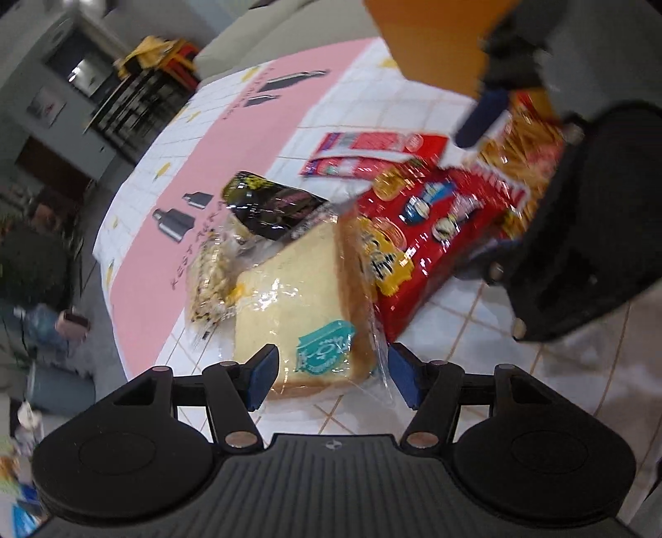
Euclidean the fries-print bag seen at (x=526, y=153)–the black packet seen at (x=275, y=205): 7 in
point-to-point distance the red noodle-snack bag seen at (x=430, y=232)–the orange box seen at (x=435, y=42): 7 in
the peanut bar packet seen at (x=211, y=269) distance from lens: 10 in
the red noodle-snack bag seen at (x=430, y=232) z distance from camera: 7 in
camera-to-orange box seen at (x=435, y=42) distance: 8 in
